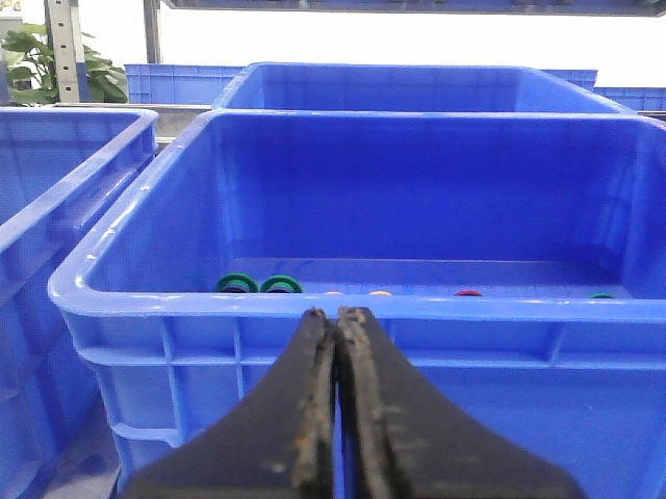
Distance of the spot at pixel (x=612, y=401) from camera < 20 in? Yes
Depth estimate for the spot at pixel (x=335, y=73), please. 78.0 cm
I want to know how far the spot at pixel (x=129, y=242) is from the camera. 27.3 cm
